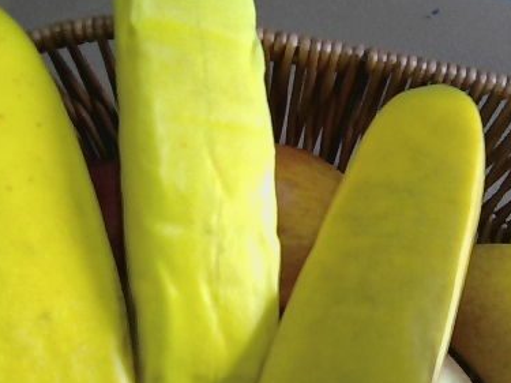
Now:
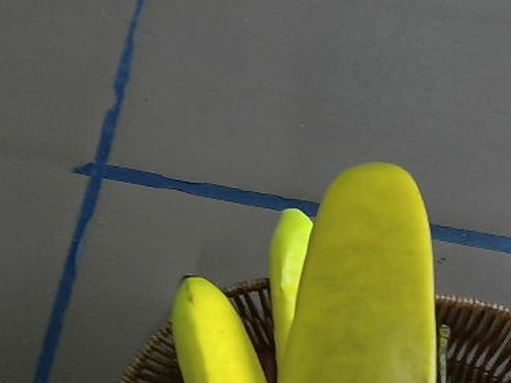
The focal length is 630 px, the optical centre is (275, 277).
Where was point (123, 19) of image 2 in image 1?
out of view
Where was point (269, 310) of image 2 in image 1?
[115, 80]
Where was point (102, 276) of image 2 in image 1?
out of view
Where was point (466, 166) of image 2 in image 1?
out of view
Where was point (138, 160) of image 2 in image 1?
out of view
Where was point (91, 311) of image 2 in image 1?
out of view
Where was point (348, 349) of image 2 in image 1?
moved
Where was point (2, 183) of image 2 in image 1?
out of view
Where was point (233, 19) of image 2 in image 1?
out of view
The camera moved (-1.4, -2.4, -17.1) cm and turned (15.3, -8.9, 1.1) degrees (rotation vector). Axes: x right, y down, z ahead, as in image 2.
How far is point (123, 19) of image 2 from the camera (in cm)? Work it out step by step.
Match in image 1: out of view, so can't triangulate
Depth by eye ≈ 46.4 cm
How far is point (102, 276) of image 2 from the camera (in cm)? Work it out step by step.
Match in image 1: out of view, so can't triangulate
Depth by eye ≈ 43.1 cm
